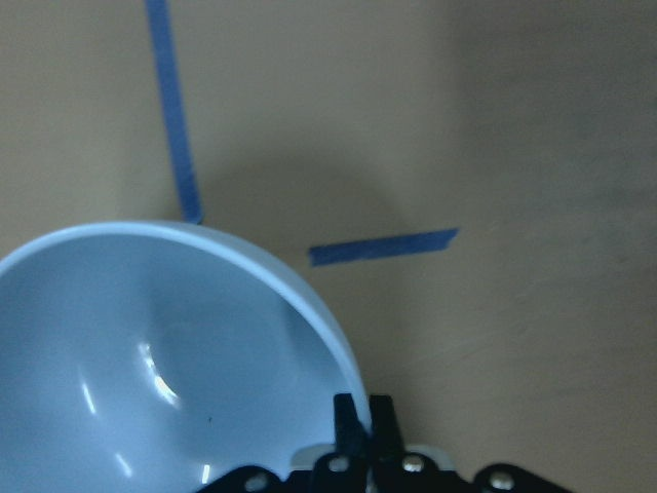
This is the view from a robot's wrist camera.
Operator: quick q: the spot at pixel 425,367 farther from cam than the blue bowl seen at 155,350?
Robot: yes
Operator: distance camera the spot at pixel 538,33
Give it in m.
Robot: 0.217
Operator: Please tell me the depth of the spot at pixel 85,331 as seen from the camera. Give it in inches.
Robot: 6.8
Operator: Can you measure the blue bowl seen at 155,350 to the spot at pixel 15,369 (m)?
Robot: 0.049
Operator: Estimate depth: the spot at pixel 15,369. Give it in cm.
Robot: 16.0
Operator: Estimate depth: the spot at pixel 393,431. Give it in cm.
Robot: 13.1
